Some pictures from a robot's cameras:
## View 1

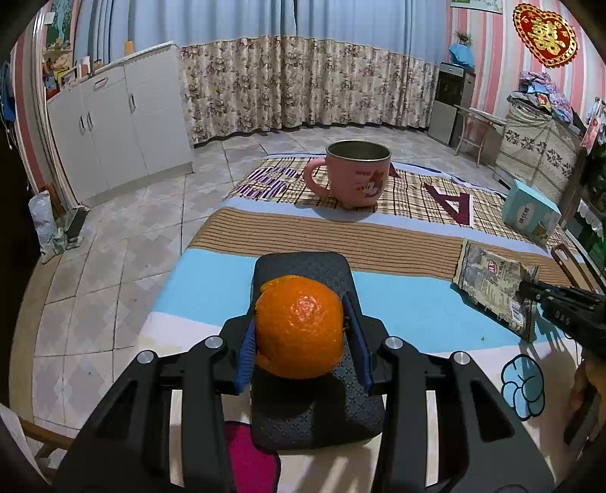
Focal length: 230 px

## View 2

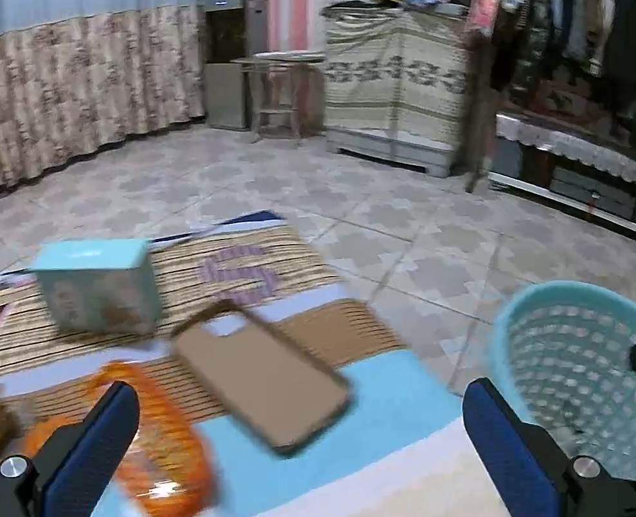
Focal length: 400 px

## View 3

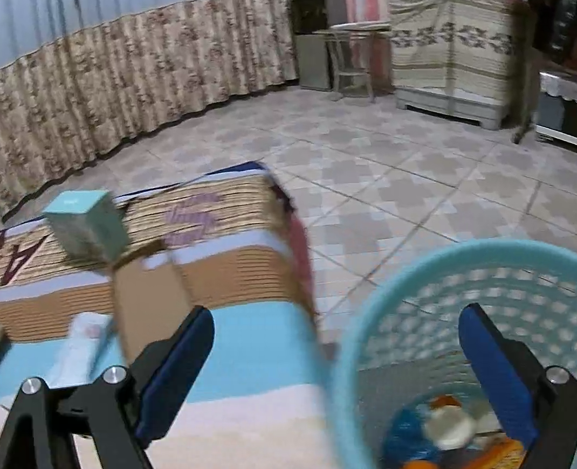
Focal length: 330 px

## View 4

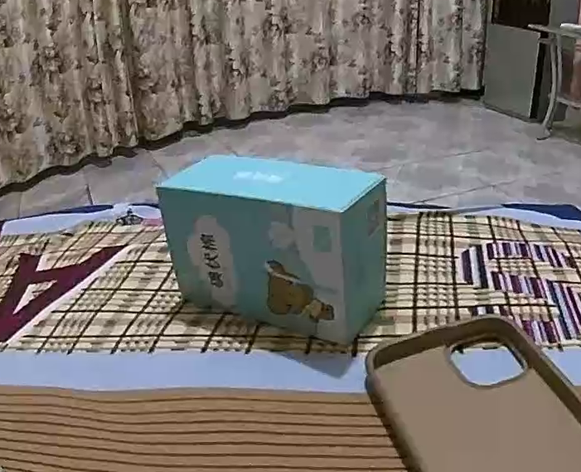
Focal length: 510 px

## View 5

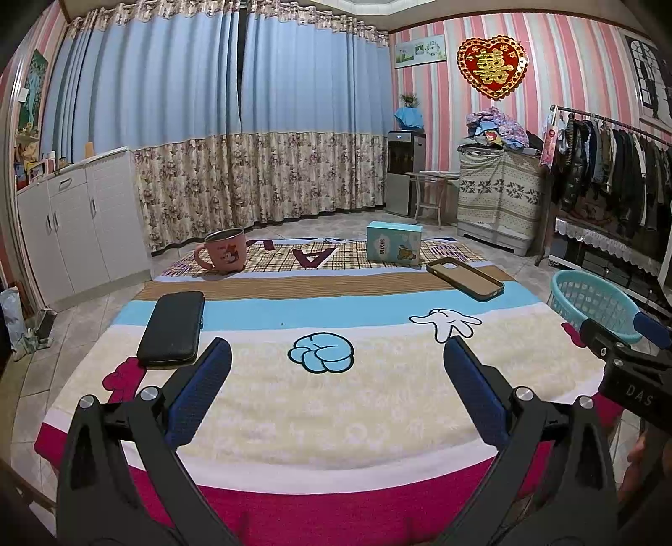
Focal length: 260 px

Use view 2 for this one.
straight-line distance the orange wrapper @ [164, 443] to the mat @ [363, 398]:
14.1 cm
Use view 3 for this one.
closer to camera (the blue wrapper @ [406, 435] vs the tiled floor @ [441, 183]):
the blue wrapper
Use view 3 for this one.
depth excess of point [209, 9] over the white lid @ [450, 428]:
184.9 cm
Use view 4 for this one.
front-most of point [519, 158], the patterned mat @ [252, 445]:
the patterned mat @ [252, 445]
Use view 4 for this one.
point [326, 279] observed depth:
22.5 cm
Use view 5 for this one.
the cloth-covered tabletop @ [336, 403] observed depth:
21.2 cm
